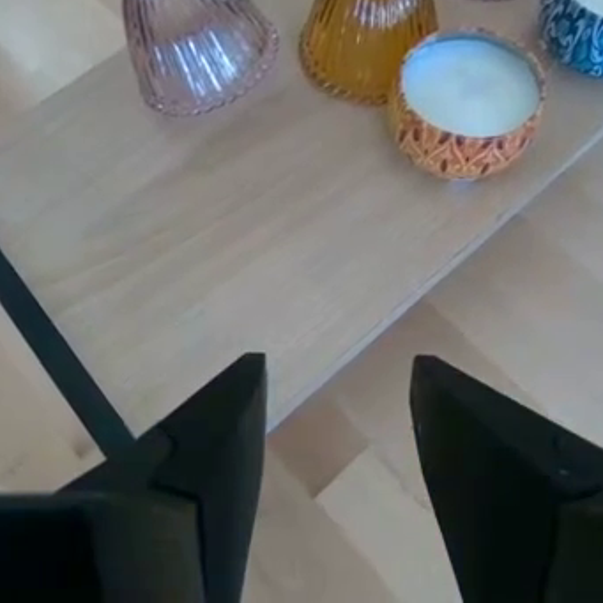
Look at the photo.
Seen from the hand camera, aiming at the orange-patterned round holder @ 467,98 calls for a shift up.
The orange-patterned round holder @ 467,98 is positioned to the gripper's right.
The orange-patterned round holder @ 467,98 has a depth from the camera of 9.1 in.
